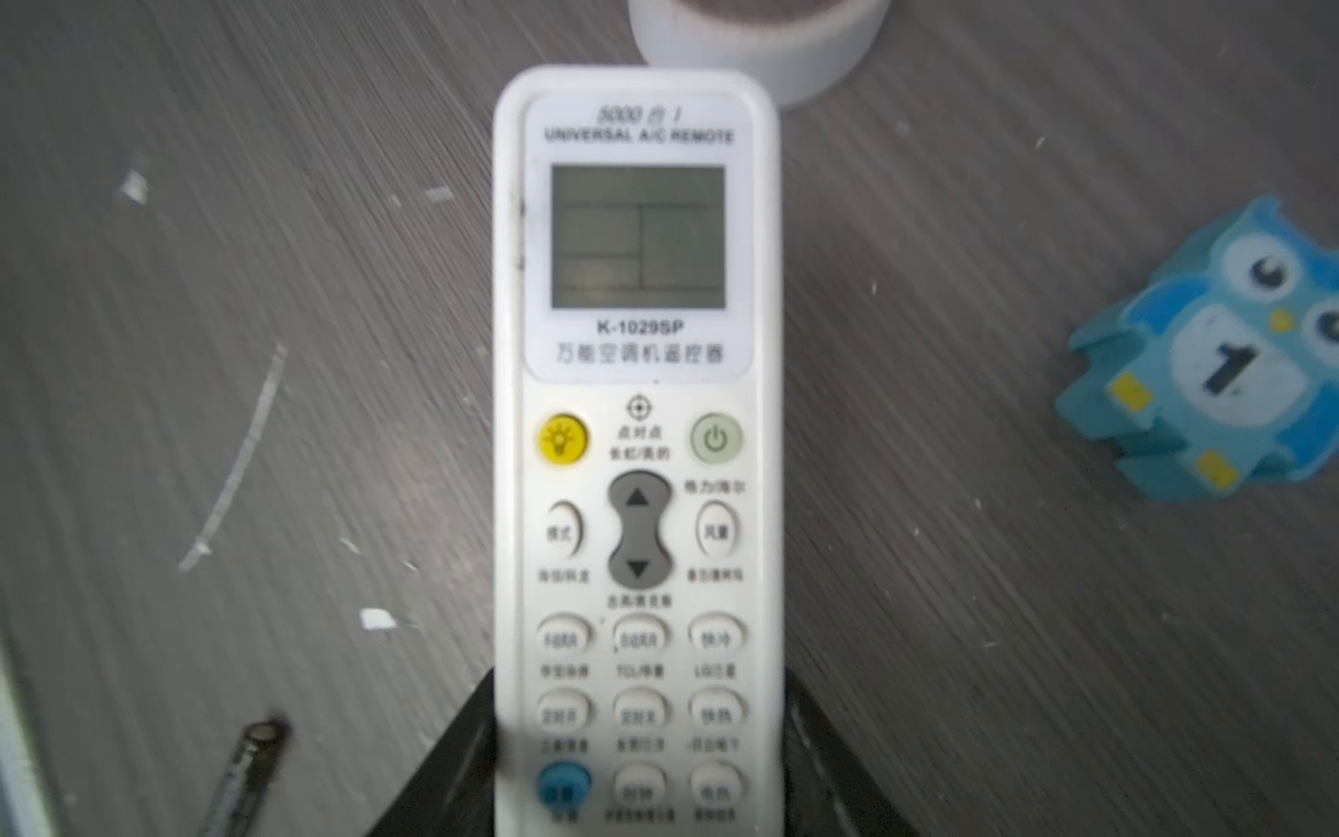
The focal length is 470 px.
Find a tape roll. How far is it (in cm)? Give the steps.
Position in the image: (802, 54)
Endpoints: (641, 53), (865, 53)
Apparent span = 865 − 641 = 224 px
Physical span ≈ 7.4 cm
Distance = focal length × physical span ÷ apparent span = 470 × 7.4 ÷ 224 = 15.5 cm
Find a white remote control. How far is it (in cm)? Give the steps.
Position in the image: (639, 637)
Endpoints: (494, 452), (782, 451)
Apparent span = √((782 − 494)² + (452 − 451)²) = 288 px
Physical span ≈ 4.8 cm
Distance = focal length × physical span ÷ apparent span = 470 × 4.8 ÷ 288 = 7.8 cm
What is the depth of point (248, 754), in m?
0.141
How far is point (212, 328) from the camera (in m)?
0.173
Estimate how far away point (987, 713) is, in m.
0.129
